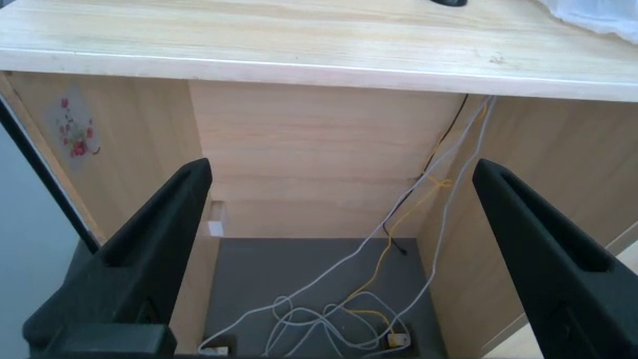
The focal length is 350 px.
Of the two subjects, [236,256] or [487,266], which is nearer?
[487,266]

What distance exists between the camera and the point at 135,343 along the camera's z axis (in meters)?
0.07

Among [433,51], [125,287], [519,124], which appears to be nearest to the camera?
[125,287]

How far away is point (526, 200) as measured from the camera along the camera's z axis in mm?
110

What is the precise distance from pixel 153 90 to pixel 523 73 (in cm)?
56.4

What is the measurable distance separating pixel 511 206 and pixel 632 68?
353 millimetres

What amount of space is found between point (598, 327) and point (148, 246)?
105 millimetres

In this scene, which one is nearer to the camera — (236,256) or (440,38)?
(440,38)

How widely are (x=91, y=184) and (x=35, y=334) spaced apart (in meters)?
0.42

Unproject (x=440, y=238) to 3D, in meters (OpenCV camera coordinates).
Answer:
(0.391, 0.189, 1.114)

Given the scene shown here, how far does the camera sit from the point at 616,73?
32.6 cm

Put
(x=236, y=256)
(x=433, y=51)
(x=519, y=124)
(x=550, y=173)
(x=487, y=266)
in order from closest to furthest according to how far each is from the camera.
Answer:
1. (x=433, y=51)
2. (x=550, y=173)
3. (x=519, y=124)
4. (x=487, y=266)
5. (x=236, y=256)

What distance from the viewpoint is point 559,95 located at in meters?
0.31

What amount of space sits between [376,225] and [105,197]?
94.4 centimetres

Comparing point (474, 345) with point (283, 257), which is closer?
point (474, 345)

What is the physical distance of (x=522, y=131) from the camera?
0.76 metres

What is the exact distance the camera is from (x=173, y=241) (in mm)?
99

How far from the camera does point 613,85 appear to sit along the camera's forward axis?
310mm

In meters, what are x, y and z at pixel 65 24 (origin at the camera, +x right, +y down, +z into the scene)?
(-0.216, -0.132, 0.297)

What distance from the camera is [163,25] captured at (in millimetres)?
310

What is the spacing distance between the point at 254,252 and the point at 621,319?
47.99 inches

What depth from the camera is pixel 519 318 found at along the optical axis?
764 mm

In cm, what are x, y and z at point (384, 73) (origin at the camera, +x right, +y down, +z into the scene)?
(5.4, -8.7, 28.6)
